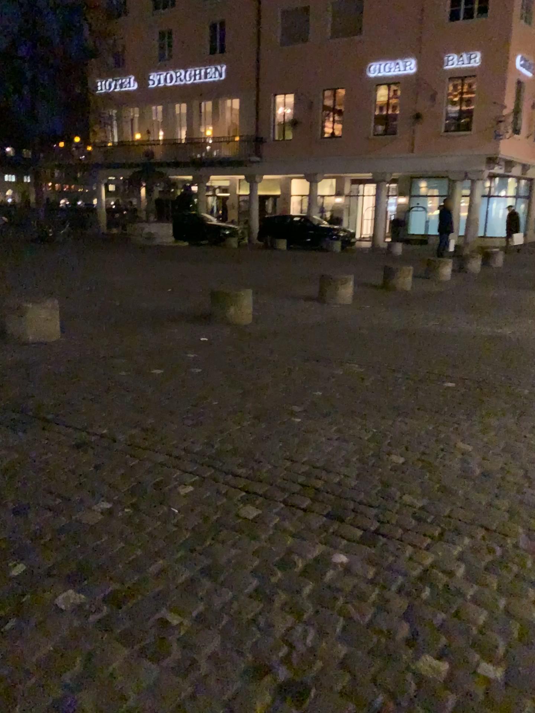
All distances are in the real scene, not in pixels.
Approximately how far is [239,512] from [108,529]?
54 centimetres

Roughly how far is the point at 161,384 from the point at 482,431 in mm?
2266

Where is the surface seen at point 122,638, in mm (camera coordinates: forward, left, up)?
(1787, 435, -875)

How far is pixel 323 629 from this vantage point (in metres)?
1.83

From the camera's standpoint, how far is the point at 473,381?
4555mm

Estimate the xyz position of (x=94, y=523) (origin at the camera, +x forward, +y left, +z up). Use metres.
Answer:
(2.43, 0.71, -0.72)

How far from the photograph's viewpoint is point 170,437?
337 cm

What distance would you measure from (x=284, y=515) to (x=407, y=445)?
1072 millimetres

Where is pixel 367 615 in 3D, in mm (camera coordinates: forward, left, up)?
(1896, -325, -857)

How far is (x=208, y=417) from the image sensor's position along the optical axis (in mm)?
3703

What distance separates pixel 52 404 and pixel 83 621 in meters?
2.34

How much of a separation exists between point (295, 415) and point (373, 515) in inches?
52.0

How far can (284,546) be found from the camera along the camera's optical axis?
7.49ft

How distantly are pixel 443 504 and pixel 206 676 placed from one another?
140 cm

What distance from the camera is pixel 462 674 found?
1656 millimetres

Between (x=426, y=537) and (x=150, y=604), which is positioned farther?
(x=426, y=537)

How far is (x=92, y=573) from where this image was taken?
2.10 metres

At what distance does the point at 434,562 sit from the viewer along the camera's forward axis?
2189 millimetres

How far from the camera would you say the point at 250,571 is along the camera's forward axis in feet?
6.95
